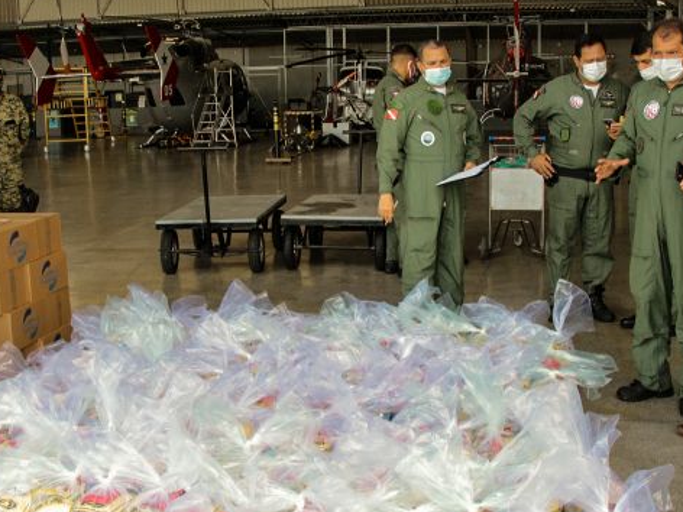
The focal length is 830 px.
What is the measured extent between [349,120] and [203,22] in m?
7.05

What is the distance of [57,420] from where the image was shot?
8.42 ft

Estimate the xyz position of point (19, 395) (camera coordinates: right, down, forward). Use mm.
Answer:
(-1029, 446, 2667)

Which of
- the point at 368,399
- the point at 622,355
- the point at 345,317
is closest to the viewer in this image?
the point at 368,399

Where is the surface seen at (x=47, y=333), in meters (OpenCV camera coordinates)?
(-1.44, 0.38, 4.07)

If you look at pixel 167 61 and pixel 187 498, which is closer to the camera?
pixel 187 498

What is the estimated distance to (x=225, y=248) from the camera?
7.29 metres

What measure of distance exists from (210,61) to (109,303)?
685 inches

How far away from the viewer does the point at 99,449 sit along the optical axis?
2388mm

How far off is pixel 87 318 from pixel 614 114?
10.8 ft

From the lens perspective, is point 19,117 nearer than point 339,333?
No

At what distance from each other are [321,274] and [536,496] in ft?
15.3

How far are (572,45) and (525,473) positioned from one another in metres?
24.1

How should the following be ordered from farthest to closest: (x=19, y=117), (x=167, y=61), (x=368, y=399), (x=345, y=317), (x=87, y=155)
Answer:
(x=87, y=155) > (x=167, y=61) > (x=19, y=117) > (x=345, y=317) > (x=368, y=399)

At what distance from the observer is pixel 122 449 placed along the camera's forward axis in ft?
7.76

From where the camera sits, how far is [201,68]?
19.8 m

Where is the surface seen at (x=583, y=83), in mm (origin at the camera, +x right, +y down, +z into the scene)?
(1470, -1049, 5009)

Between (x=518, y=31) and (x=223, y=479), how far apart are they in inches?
421

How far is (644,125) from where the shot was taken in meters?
3.70

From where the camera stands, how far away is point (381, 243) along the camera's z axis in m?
6.70

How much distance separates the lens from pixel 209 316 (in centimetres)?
337

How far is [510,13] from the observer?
22547 mm

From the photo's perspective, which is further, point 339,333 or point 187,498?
point 339,333
